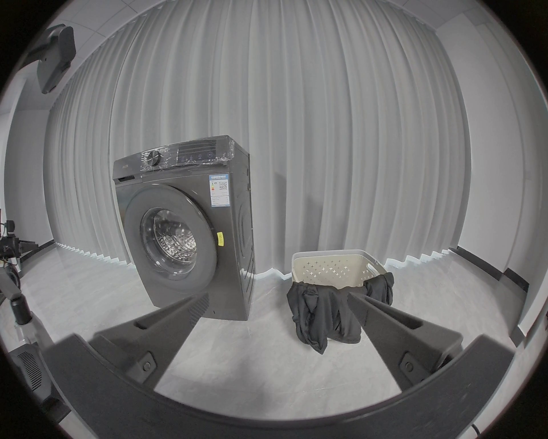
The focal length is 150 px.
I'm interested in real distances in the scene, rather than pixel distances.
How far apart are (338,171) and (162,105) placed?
4.521ft

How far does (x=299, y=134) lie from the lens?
2.732 feet

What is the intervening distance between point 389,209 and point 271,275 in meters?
1.027

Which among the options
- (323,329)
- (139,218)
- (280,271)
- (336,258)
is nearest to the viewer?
(323,329)

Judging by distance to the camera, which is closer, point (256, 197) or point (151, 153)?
point (151, 153)

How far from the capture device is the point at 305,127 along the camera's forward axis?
0.837m

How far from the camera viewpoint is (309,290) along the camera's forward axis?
0.433 m

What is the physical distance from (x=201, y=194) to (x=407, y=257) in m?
1.672

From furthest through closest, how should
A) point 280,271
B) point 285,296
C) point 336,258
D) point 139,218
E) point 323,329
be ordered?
point 280,271 → point 285,296 → point 336,258 → point 139,218 → point 323,329

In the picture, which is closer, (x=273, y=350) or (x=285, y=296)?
(x=273, y=350)

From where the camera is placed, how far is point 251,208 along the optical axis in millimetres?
914

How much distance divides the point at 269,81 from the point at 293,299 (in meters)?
1.183

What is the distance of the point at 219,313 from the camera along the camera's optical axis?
0.650 m

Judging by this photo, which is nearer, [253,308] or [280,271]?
[253,308]

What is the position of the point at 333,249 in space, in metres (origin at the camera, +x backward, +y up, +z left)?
(-1.033, -0.221, -0.435)

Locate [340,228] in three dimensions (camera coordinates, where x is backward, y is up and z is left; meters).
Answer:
(-0.983, -0.063, -0.457)

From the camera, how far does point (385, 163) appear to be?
2.749ft

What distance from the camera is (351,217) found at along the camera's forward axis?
3.023 ft

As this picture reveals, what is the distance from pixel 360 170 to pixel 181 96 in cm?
136.4

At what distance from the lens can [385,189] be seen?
0.909 m

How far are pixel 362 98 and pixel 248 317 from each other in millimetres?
1518

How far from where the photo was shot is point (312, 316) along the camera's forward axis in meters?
0.432

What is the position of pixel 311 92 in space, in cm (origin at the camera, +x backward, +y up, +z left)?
(-73.9, 79.2, -23.4)
